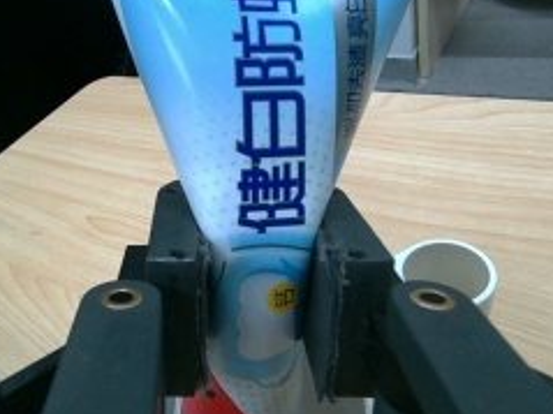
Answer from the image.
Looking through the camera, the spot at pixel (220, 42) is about 2.8 inches away.
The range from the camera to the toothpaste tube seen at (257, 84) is 2.9 inches.
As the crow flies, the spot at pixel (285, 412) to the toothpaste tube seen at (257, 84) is 2.4 inches.
